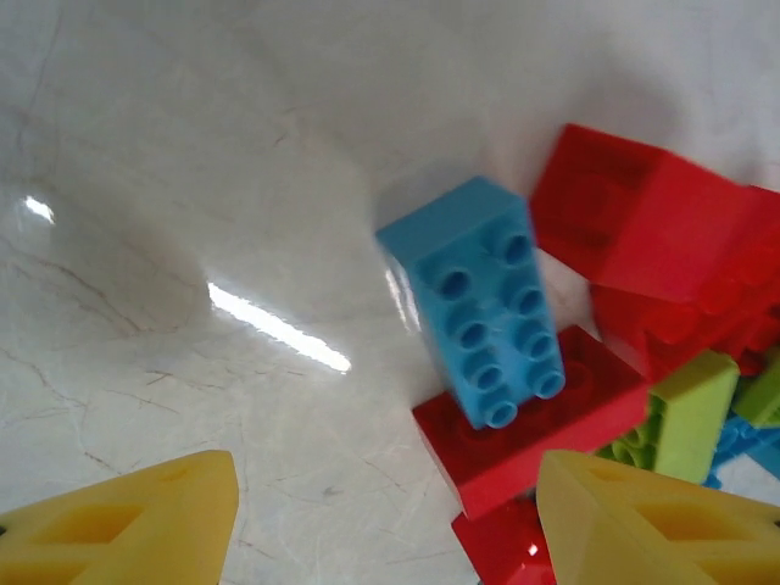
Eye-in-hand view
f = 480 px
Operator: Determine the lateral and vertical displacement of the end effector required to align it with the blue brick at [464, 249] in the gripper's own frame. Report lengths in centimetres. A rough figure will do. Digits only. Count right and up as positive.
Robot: 2, 3
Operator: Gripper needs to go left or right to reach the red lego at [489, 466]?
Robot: right
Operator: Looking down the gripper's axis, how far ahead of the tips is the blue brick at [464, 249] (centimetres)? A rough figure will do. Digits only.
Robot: 3
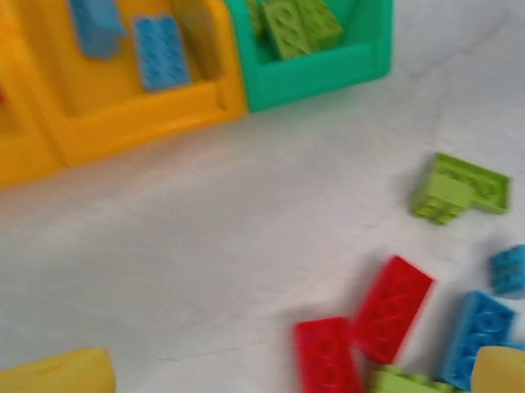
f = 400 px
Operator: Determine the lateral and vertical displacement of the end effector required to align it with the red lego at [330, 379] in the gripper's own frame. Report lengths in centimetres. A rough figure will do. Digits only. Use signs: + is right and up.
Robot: 2, -11
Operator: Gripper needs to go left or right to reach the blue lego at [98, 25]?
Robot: left
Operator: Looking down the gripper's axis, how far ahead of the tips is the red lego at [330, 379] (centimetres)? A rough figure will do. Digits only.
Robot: 10
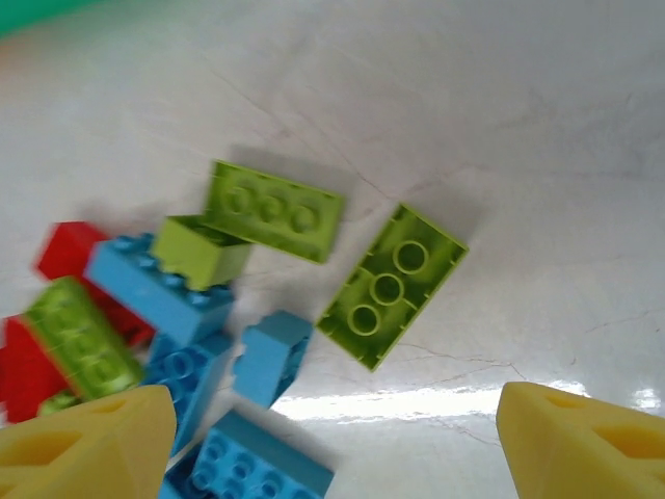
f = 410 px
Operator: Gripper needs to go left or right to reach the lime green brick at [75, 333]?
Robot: left
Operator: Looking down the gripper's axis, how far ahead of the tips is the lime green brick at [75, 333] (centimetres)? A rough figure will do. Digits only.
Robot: 9
